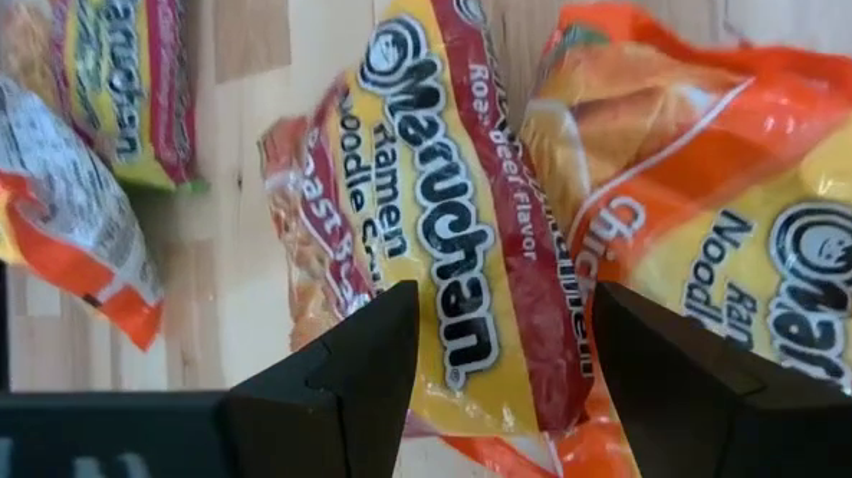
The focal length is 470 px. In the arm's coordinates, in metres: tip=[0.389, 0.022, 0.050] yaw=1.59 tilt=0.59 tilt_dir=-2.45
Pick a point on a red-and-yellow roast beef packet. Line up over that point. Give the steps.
Red-and-yellow roast beef packet: pixel (460, 207)
Going straight down, the gripper lands at: (510, 301)
Offset right in the picture ≈ -0.010 m
Offset up in the picture ≈ 0.022 m
Picture right, in the arm's axes = (cos(yaw), sin(yaw)) = (cos(1.59), sin(1.59)) = (-0.019, 1.000)
Picture up, in the arm's axes = (-sin(yaw), cos(yaw)) = (-1.000, -0.019)
Move = offset right × picture right + offset up × picture up = -0.010 × (-0.019, 1.000) + 0.022 × (-1.000, -0.019) = (-0.022, -0.010) m
Goal = tip + move = (0.389, 0.022) + (-0.022, -0.010) = (0.367, 0.012) m
Distance to move = √((-0.022)² + (-0.010)²) = 0.024 m
Already lined up (within 0.02 m)? 0.024 ≥ 0.02, so no
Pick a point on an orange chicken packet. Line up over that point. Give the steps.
Orange chicken packet: pixel (733, 207)
Going straight down, the gripper lands at: (510, 301)
Offset right in the picture ≈ 0.048 m
Offset up in the picture ≈ 0.022 m
Picture right, in the arm's axes = (cos(yaw), sin(yaw)) = (cos(1.59), sin(1.59)) = (-0.019, 1.000)
Picture up, in the arm's axes = (-sin(yaw), cos(yaw)) = (-1.000, -0.019)
Move = offset right × picture right + offset up × picture up = 0.048 × (-0.019, 1.000) + 0.022 × (-1.000, -0.019) = (-0.023, 0.048) m
Goal = tip + move = (0.389, 0.022) + (-0.023, 0.048) = (0.366, 0.070) m
Distance to move = √((-0.023)² + 0.048²) = 0.053 m
Already lined up (within 0.02 m)? 0.053 ≥ 0.02, so no
